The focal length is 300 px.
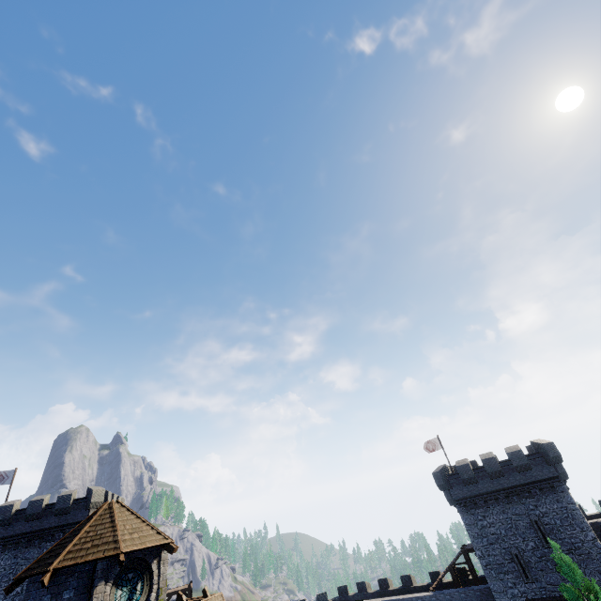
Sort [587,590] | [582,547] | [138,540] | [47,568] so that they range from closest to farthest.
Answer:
[47,568] < [138,540] < [587,590] < [582,547]

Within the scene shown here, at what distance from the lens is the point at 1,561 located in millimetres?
29047

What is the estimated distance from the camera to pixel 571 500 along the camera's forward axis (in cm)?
2708

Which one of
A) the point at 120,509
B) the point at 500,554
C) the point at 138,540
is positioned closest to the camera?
the point at 138,540

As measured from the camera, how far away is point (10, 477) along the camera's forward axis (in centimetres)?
3378

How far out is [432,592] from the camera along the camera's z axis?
3206cm

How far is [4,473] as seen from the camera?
33.8 meters

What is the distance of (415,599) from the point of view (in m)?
32.0

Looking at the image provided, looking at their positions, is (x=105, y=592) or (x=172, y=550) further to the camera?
(x=172, y=550)

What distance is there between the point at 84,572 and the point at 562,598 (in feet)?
118

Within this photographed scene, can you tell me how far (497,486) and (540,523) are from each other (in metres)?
3.85

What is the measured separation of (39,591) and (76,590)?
5.05 ft

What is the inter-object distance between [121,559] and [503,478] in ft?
109

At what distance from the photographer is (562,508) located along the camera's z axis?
27.2 meters

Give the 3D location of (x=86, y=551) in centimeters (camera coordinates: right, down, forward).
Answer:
(-894, 1051, 1258)

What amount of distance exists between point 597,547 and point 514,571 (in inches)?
276

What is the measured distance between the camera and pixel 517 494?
2888cm

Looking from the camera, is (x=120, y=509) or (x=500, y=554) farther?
(x=500, y=554)

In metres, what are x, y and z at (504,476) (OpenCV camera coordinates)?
(20.18, 17.40, 29.69)

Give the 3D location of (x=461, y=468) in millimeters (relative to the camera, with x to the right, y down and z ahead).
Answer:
(16773, 17458, 31297)

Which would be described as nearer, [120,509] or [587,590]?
[120,509]

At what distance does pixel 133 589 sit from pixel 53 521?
2776 cm

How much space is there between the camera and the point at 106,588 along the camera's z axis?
12.1 metres
